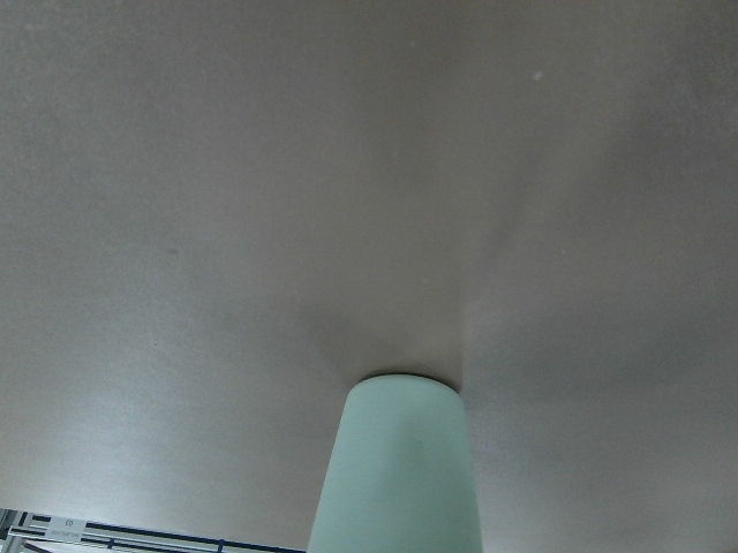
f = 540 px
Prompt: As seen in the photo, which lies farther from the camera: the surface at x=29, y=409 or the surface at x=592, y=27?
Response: The surface at x=29, y=409

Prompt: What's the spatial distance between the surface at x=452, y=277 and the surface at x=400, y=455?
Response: 3.1in

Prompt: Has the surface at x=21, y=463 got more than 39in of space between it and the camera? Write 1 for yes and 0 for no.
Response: 0

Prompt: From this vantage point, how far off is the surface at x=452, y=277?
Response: 7.2in

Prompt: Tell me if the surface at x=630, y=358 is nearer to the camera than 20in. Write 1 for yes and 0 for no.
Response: 1

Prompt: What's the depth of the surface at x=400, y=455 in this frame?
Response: 8.3in

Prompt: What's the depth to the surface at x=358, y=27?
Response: 4.4in

